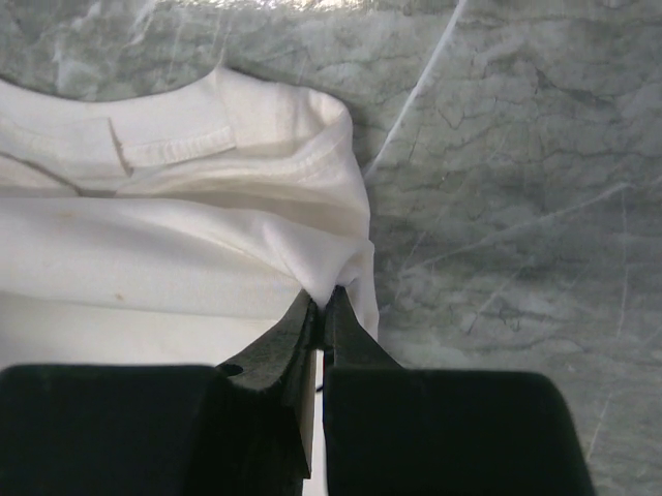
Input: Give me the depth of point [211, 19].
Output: ~156 millimeters
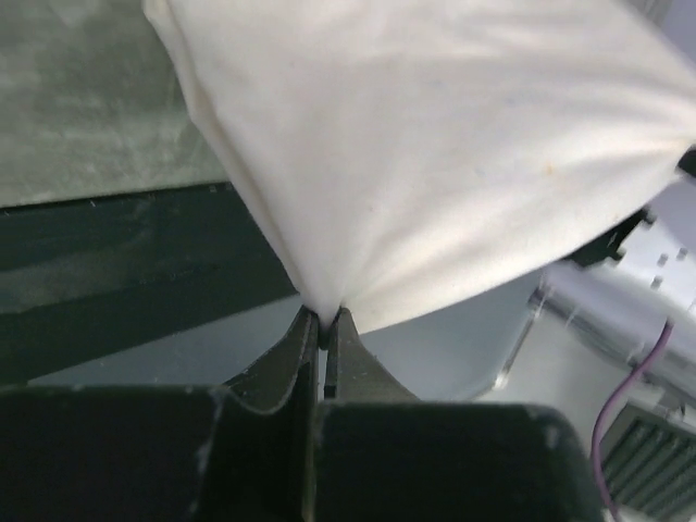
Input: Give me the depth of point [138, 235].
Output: ~277 millimeters
